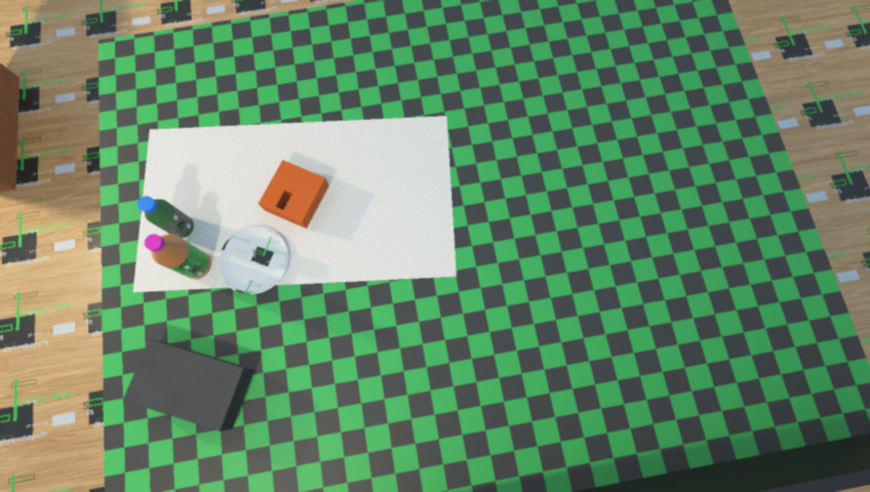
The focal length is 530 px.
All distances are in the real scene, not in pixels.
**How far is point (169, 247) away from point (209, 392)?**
272 mm.

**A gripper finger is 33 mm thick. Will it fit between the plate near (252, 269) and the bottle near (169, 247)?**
Nope.

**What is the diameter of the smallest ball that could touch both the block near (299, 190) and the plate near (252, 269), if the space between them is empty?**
33 mm.

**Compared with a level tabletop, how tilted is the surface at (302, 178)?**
0 degrees.

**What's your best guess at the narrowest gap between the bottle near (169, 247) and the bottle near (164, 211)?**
36 mm.

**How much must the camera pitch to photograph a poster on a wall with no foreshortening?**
75 degrees.

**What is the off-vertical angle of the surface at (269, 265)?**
90 degrees.

